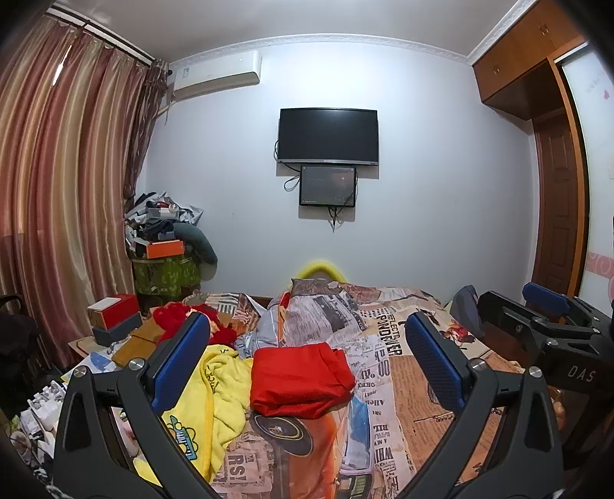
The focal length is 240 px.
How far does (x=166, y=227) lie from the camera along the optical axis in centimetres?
144.2

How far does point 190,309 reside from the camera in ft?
2.38

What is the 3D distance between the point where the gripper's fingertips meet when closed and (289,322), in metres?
0.71

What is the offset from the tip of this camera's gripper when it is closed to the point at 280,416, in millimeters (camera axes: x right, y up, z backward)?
(-58, -326, -276)

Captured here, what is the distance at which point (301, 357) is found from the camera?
1.939 feet

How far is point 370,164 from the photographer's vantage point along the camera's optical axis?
62.07 inches

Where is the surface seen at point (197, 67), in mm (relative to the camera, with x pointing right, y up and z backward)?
(-990, 1608, -1473)

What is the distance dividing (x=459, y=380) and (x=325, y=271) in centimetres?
170.5

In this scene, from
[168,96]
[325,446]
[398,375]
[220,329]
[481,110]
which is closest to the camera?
[325,446]

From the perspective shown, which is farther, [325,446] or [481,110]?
[481,110]

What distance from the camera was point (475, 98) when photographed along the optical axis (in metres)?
1.42

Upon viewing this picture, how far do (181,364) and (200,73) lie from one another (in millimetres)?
2274

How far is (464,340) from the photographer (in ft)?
2.27

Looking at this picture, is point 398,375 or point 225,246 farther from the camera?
point 225,246

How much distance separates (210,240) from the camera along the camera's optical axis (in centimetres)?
184.2

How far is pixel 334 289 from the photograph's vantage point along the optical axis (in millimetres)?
1007

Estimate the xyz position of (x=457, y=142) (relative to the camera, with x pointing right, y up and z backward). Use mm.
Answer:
(1236, 869, -1524)

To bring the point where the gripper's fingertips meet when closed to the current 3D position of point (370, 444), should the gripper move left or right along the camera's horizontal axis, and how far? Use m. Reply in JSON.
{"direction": "right", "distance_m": 0.114}

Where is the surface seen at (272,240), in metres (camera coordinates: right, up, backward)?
(-0.272, 0.056, -1.794)

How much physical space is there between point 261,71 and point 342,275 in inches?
73.01

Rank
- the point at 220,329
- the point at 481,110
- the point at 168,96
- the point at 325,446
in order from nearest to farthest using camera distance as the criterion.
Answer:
the point at 325,446 → the point at 220,329 → the point at 481,110 → the point at 168,96

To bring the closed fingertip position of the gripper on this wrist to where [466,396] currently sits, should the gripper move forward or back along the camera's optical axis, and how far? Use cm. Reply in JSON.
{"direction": "back", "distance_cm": 7.0}

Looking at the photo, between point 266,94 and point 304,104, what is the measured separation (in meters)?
0.34

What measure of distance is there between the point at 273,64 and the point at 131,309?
2.06 meters

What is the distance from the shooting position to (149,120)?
5.118ft

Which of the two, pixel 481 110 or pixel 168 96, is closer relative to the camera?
pixel 481 110

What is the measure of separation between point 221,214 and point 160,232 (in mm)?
544
